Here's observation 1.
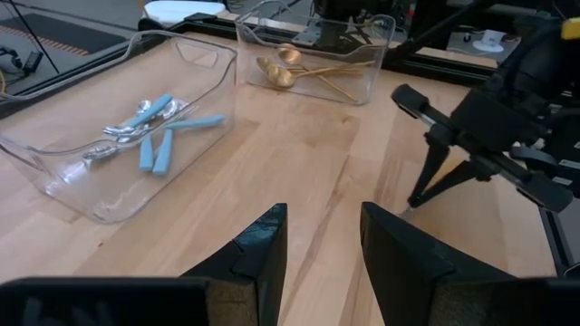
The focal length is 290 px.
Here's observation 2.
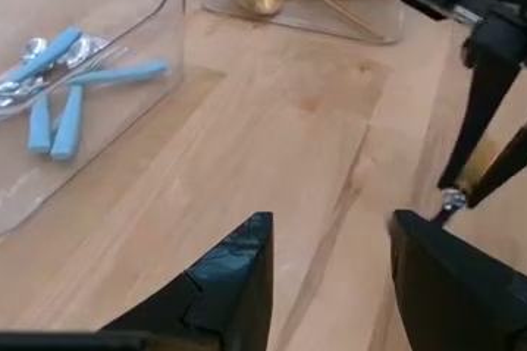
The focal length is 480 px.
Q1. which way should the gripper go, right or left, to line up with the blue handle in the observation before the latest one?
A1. left

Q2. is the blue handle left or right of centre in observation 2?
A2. left

